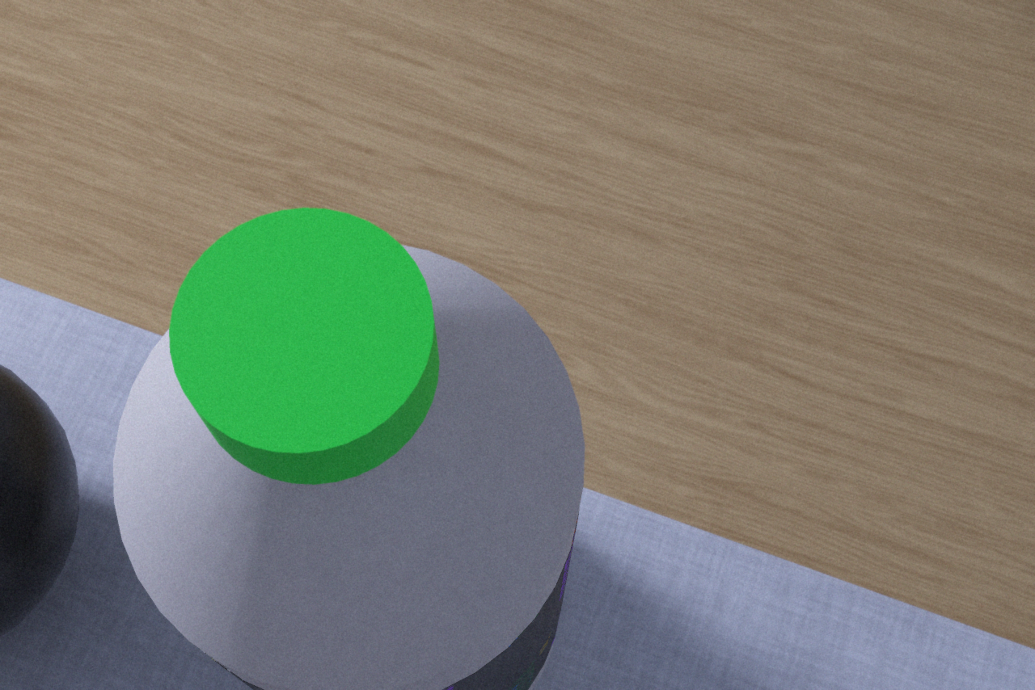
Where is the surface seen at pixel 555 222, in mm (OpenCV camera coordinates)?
(34, -111, 1259)

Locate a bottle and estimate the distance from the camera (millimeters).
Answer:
(352, 465), 160 millimeters

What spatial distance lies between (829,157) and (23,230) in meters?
0.739

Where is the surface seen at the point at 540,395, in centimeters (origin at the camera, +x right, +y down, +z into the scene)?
(0.3, 0.7, 19.8)

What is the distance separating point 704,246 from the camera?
1251 millimetres

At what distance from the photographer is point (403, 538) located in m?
0.178

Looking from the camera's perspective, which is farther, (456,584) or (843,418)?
(843,418)

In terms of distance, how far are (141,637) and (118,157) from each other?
1041mm

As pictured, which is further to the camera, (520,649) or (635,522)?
(635,522)

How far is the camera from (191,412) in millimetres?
180

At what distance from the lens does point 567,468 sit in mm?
200

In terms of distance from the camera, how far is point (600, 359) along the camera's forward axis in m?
1.211

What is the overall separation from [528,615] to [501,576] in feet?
0.050

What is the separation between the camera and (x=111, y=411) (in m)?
0.328

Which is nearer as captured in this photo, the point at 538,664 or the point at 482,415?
the point at 482,415

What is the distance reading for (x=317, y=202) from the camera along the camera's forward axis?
4.152 ft

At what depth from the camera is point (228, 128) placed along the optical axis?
129.3 centimetres

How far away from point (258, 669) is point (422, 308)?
6.4 centimetres
